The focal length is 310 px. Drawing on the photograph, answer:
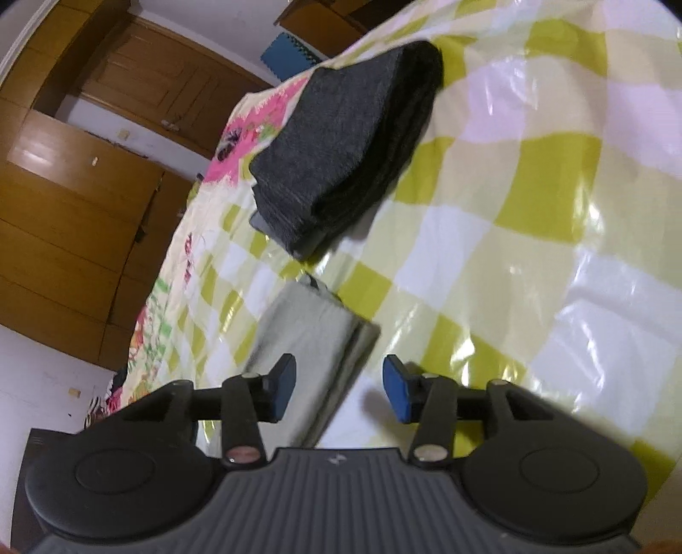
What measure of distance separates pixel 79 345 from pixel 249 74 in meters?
2.697

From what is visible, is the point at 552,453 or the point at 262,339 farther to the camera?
the point at 262,339

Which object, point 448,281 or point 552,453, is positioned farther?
point 448,281

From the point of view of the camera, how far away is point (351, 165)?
0.711ft

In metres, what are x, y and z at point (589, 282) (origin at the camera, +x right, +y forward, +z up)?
(0.102, 0.098, 0.002)

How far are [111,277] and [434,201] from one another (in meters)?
2.399

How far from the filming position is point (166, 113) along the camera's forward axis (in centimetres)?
208.0

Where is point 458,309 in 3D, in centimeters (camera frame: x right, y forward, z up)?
(5.9, 14.5, -1.1)

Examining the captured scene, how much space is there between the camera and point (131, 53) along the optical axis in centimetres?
169.4

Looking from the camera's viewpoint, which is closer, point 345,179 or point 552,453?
point 552,453

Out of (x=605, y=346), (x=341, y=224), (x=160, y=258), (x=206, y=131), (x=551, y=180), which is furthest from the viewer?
(x=206, y=131)

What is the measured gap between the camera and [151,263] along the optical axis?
2.025 m

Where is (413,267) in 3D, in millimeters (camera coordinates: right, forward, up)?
(45, 179, 11)

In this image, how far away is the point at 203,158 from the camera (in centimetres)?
238.3

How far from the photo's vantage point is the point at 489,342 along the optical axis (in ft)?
0.424

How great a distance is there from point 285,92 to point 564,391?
2.615 feet

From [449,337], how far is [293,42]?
2254 millimetres

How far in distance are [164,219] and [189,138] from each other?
2.699 feet

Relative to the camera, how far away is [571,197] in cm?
11.0

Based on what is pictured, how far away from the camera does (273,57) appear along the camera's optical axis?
1904 millimetres

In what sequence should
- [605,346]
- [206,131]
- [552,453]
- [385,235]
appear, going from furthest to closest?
1. [206,131]
2. [385,235]
3. [605,346]
4. [552,453]

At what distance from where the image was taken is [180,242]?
944mm

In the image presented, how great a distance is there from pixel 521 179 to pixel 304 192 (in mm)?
162
